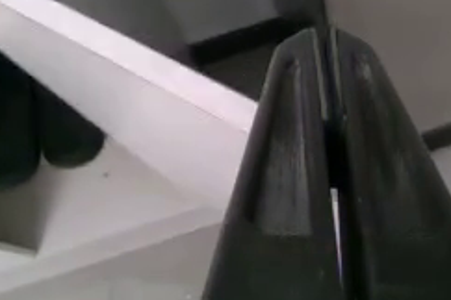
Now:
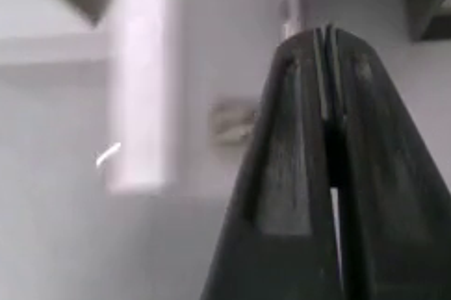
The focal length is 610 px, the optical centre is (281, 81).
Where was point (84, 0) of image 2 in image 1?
[18, 240]
